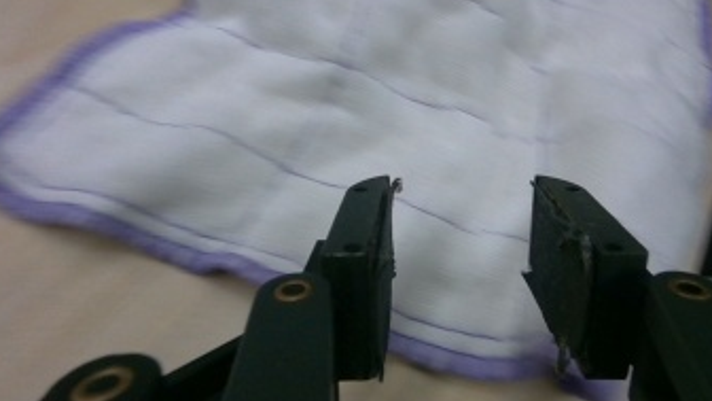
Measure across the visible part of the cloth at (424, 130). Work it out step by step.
Actual size ≈ 25.5 cm
Edges: (78, 48), (703, 196)
Apparent size = √((703 - 78)² + (196 - 48)²) = 642 px
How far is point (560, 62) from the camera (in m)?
0.220
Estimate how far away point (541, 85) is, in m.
0.208
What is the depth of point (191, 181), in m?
0.152
